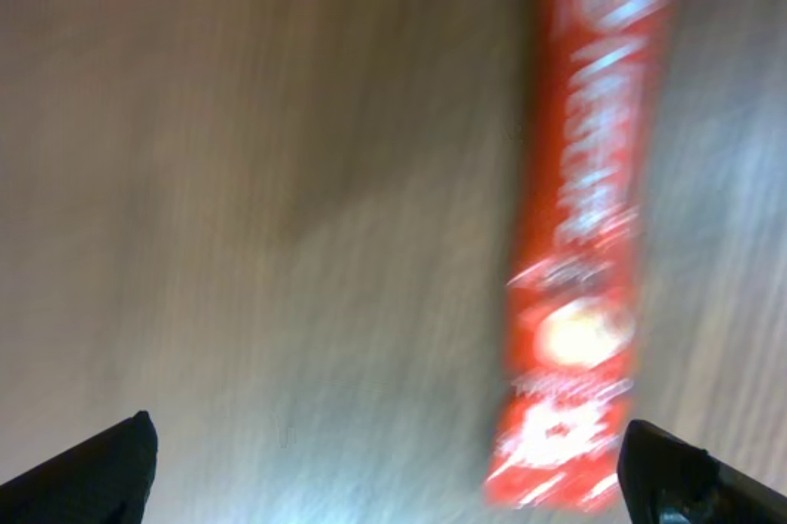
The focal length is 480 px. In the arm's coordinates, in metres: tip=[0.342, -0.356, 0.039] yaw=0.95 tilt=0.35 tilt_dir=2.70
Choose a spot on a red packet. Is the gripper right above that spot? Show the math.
Red packet: pixel (572, 287)
Where the gripper would land: (397, 373)
Offset right in the picture ≈ 0.044 m
Offset up in the picture ≈ 0.028 m
Picture right, in the arm's axes = (cos(yaw), sin(yaw)) = (cos(0.95), sin(0.95)) = (0.582, 0.813)
Picture up, in the arm's axes = (-sin(yaw), cos(yaw)) = (-0.813, 0.582)
Move = offset right × picture right + offset up × picture up = 0.044 × (0.582, 0.813) + 0.028 × (-0.813, 0.582) = (0.003, 0.052) m
New position = tip + move = (0.342, -0.356) + (0.003, 0.052) = (0.345, -0.304) m
Length of the move = √(0.003² + 0.052²) = 0.052 m
Lined up (within 0.02 m)? 0.052 ≥ 0.02, so no
